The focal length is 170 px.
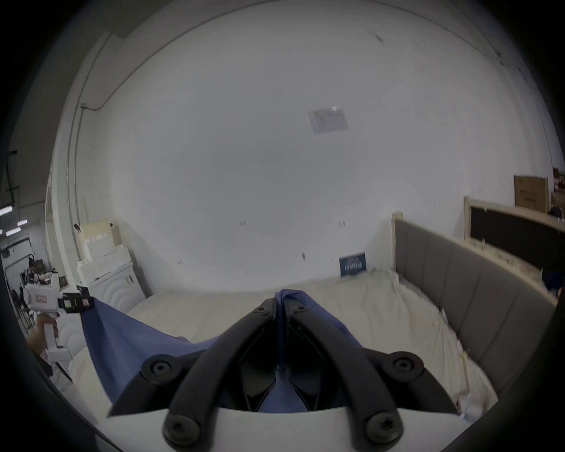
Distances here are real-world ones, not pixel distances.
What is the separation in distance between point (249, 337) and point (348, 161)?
1.038m

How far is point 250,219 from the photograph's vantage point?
41.15 inches

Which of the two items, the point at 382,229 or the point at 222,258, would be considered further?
the point at 222,258

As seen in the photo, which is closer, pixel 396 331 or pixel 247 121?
pixel 396 331

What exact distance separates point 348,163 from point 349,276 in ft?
2.301

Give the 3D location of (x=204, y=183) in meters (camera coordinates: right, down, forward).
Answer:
(-0.527, -0.289, 1.030)

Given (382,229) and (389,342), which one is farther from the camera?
(382,229)

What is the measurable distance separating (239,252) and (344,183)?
0.805m

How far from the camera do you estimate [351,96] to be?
80.9 centimetres

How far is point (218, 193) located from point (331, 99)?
0.953 meters

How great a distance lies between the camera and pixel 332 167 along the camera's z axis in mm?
928

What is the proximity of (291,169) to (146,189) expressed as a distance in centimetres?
121.8

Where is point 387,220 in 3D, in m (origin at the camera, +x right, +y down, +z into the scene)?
(0.673, -0.037, 0.948)

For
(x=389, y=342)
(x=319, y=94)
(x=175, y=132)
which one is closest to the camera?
(x=389, y=342)

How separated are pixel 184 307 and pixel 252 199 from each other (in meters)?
0.896

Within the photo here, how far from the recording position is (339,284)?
92.1 cm

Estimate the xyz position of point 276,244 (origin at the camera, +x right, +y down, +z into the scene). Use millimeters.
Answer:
(-40, 117, 1058)

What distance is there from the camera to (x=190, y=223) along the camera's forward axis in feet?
3.613

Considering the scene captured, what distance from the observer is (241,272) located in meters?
1.125

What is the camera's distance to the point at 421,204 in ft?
2.930

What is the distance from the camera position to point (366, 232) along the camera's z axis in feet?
3.215

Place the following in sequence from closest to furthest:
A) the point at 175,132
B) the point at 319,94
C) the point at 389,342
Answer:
1. the point at 389,342
2. the point at 319,94
3. the point at 175,132

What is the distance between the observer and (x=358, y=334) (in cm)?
51.9
